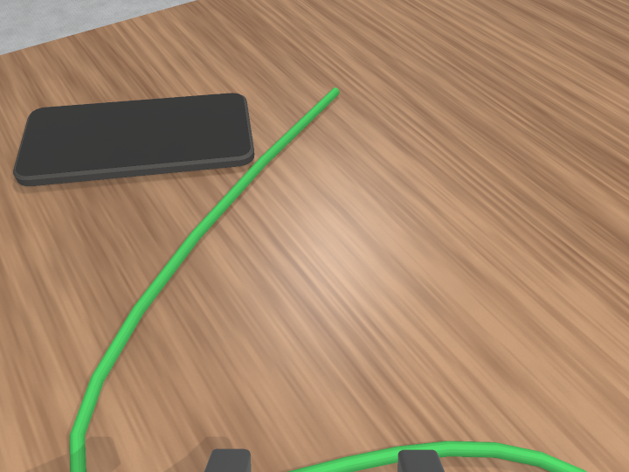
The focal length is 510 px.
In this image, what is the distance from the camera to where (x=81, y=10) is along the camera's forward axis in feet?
6.554

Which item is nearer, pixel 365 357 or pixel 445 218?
pixel 365 357

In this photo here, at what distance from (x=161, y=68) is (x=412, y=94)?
0.189 metres

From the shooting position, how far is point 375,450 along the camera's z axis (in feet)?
0.707

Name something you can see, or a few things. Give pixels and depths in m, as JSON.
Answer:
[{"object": "phone", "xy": [134, 139], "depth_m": 0.322}]

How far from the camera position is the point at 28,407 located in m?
0.222

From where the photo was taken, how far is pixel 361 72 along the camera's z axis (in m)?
0.391

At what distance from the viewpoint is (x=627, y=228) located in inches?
11.76

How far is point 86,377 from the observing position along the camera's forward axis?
0.760ft

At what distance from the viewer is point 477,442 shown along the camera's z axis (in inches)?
8.41

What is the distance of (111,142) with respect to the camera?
0.320 metres

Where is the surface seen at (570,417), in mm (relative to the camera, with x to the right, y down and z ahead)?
(114, 80, 227)

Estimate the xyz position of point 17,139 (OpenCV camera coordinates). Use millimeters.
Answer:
(-192, -62, 331)

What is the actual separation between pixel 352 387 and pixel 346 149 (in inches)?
6.36

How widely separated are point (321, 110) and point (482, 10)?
211mm

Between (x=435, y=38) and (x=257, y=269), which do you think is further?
(x=435, y=38)

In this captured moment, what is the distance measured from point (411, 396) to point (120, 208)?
0.625 ft

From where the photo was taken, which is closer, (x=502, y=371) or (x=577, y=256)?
(x=502, y=371)
